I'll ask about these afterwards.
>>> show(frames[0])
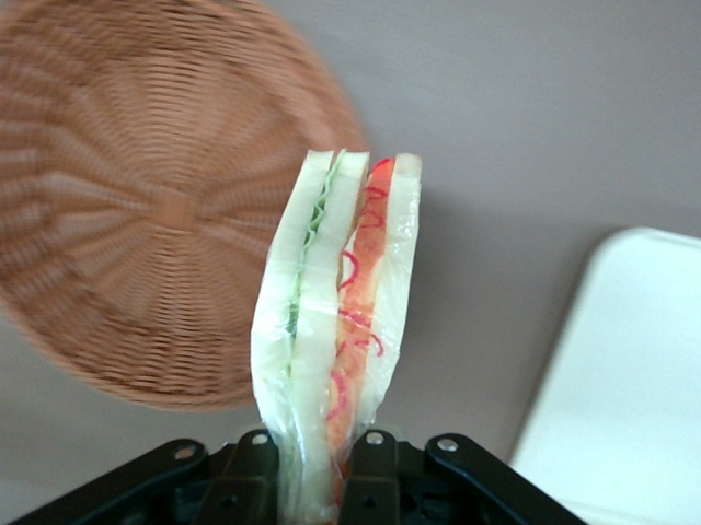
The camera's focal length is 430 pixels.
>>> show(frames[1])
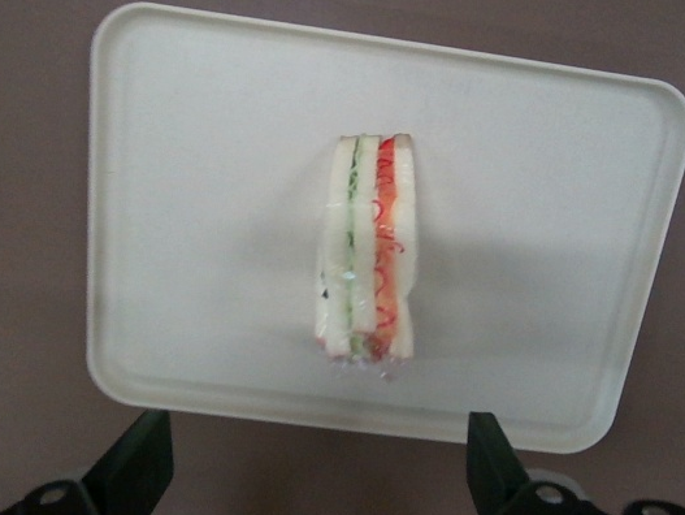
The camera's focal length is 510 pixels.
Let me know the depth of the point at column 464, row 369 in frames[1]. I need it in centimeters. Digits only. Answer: 35.5
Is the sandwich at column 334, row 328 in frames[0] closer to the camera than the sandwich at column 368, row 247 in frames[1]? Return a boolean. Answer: True
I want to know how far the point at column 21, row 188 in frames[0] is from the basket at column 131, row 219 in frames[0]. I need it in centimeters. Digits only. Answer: 8.0
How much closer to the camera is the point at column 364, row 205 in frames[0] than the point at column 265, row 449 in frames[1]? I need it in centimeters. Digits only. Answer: 21.5
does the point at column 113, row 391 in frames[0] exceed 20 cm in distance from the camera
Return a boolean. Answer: True
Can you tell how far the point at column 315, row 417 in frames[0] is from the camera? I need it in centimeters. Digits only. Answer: 12.5
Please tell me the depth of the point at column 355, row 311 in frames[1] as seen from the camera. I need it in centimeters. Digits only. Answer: 27.6
